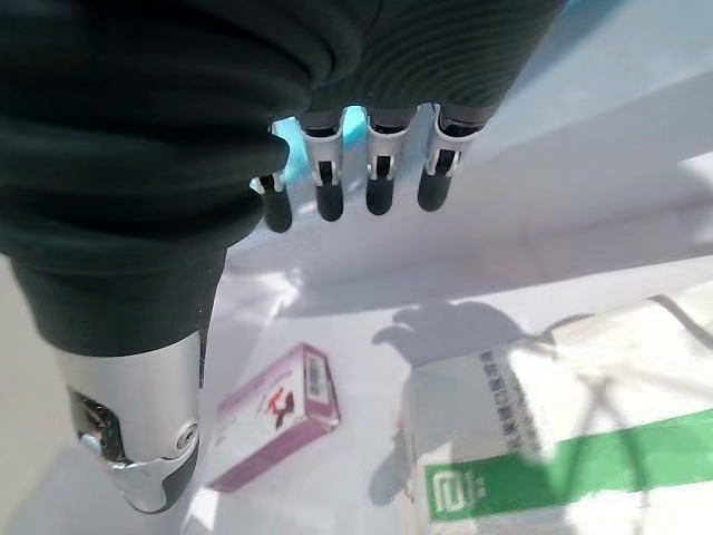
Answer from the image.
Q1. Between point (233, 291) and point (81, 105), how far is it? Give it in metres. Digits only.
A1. 0.326

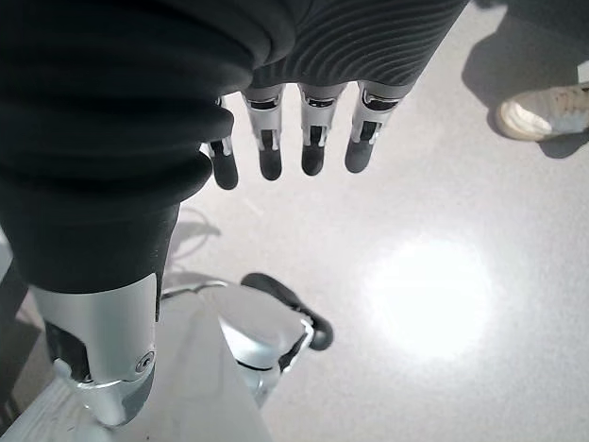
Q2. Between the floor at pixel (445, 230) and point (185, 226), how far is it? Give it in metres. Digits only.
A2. 0.499

